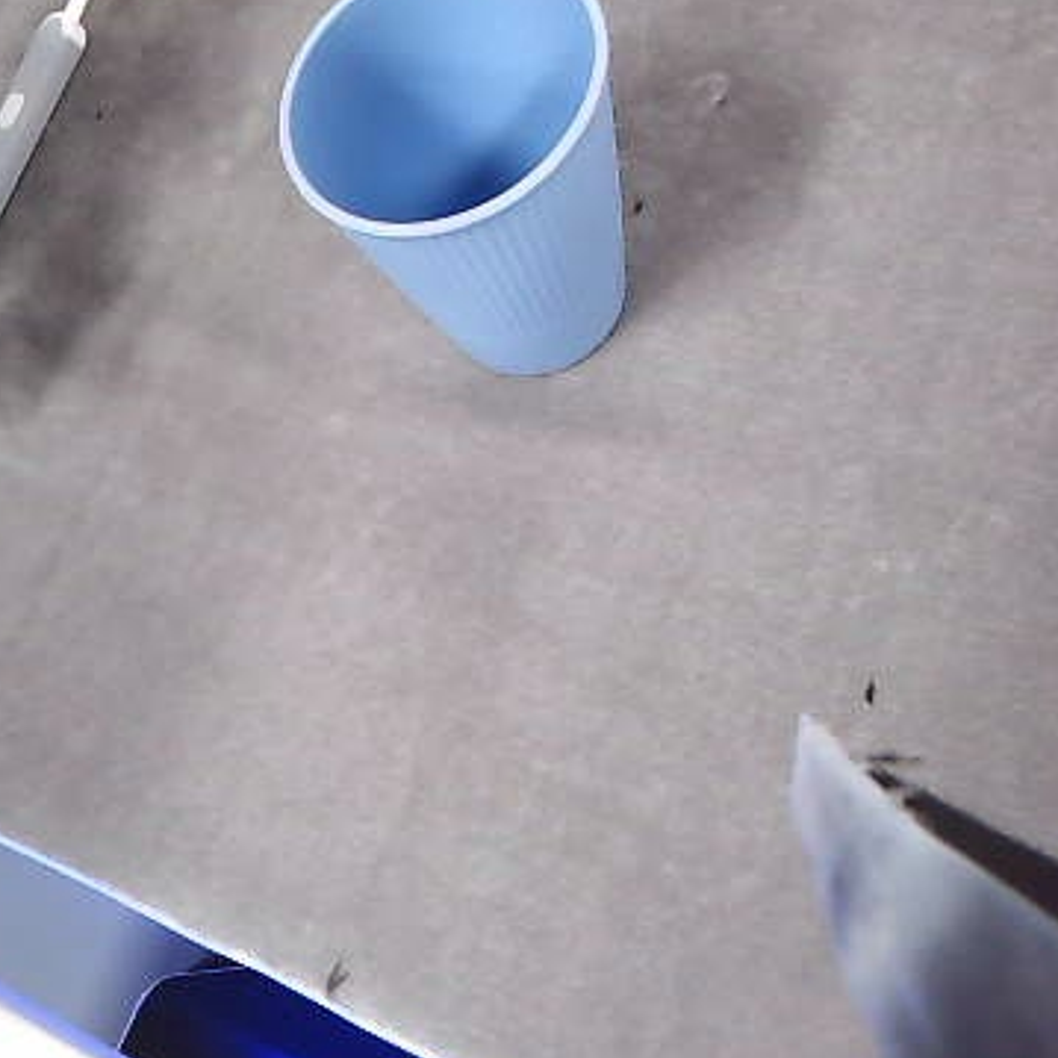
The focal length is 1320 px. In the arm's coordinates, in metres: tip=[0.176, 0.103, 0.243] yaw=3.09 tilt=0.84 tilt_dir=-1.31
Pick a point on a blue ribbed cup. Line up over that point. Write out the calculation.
Blue ribbed cup: at (443, 119)
Going straight down, the gripper lands at: (643, 988)
Offset right in the picture: about -0.029 m
Offset up in the picture: about 0.229 m
Picture right, in the arm's axes = (cos(yaw), sin(yaw)) = (cos(3.09), sin(3.09)) = (-0.999, 0.052)
Picture up, in the arm's axes = (-sin(yaw), cos(yaw)) = (-0.052, -0.999)
Move = offset right * picture right + offset up * picture up = -0.029 * (-0.999, 0.052) + 0.229 * (-0.052, -0.999) = (0.017, -0.230) m
Goal = tip + move = (0.176, 0.103) + (0.017, -0.230) = (0.193, -0.127) m
Length of the move = sqrt(0.017^2 + (-0.230)^2) = 0.231 m
Lined up to begin with (within 0.02 m)? 0.231 >= 0.02, so no
